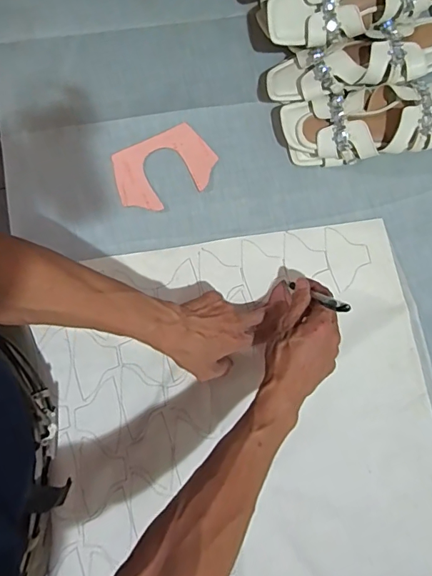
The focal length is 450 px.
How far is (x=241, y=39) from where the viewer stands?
654 millimetres

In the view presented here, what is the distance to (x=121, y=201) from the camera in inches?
25.38

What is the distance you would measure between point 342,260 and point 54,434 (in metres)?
0.421

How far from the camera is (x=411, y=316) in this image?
24.98 inches

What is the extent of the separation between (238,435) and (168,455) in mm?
199

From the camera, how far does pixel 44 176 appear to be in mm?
633

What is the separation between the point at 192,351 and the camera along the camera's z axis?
0.541 m

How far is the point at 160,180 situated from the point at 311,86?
0.250 meters

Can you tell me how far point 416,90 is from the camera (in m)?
0.549

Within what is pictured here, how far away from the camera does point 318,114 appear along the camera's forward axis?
587 mm

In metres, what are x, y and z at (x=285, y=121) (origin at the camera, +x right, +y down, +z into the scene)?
(0.098, -0.236, 0.608)

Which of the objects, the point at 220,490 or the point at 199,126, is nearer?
the point at 220,490

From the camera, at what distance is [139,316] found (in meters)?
0.473

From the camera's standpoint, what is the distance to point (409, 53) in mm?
543

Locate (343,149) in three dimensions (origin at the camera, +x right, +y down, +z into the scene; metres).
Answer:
(0.170, -0.186, 0.578)

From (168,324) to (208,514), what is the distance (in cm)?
17.8

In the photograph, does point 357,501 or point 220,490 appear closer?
point 220,490

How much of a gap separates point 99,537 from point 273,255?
0.416 metres

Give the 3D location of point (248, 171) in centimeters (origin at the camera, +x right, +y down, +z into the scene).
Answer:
(4.8, -17.5, 65.2)

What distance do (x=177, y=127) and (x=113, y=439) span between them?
0.437 m
